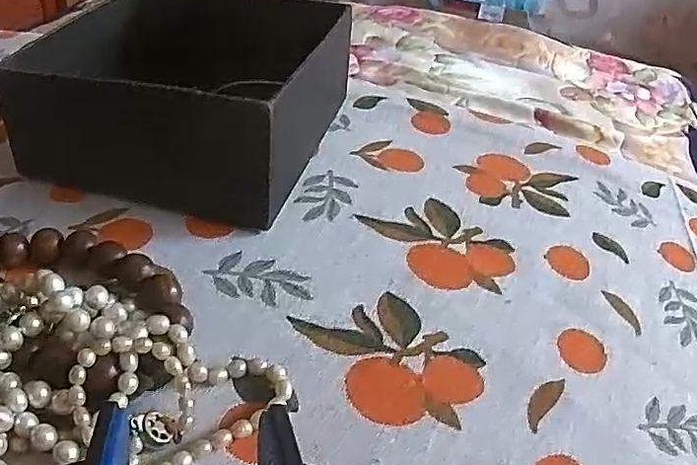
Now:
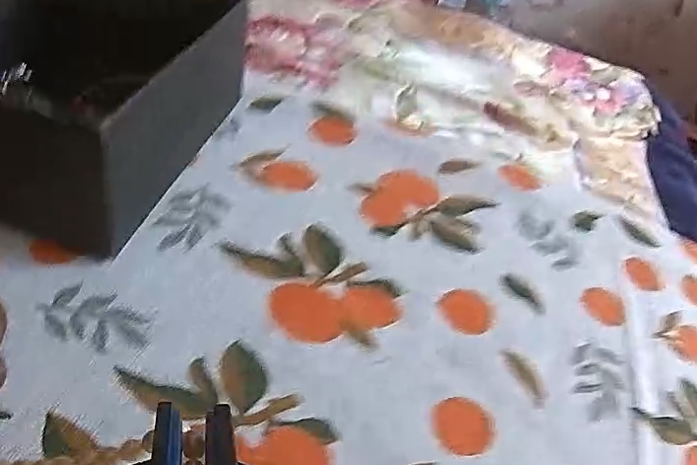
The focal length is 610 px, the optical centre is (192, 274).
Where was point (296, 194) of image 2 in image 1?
[410, 175]
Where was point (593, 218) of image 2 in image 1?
[659, 186]
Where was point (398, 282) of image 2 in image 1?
[509, 241]
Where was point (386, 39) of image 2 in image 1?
[434, 55]
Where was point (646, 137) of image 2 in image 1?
[687, 133]
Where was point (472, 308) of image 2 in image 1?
[573, 260]
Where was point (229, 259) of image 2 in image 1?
[366, 227]
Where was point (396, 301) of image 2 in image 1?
[510, 256]
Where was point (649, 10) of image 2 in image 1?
[680, 8]
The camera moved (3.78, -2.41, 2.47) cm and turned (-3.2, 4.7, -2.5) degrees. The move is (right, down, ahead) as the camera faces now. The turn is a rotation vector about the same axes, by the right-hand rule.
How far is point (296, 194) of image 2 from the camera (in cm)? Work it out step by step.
Match in image 1: (410, 175)
Lens distortion: too large to triangulate
Depth ≈ 24.1 cm
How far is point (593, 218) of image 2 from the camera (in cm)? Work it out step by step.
Match in image 1: (659, 186)
Lens distortion: too large to triangulate
Depth ≈ 23.9 cm
